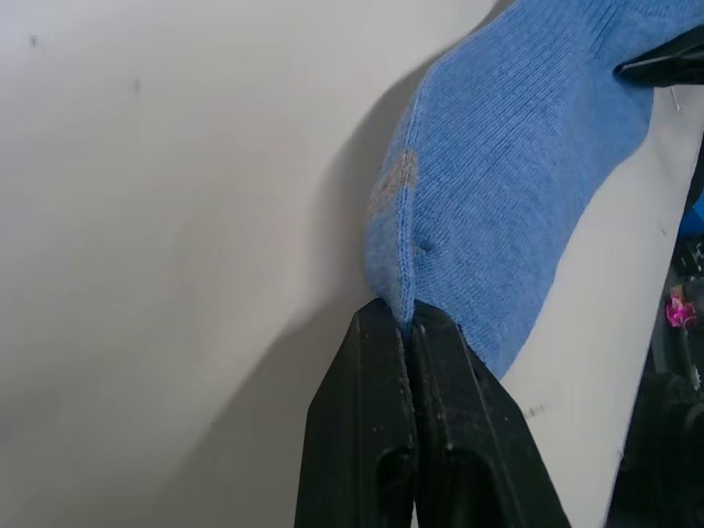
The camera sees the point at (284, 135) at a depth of 4.0 inches.
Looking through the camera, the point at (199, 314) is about 3.3 inches away.
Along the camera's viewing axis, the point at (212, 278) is 3.4 inches out.
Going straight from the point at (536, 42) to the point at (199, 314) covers 5.3 inches.
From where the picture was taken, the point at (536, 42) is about 5.5 inches away.
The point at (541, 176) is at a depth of 5.2 inches.
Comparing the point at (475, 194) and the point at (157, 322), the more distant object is the point at (475, 194).
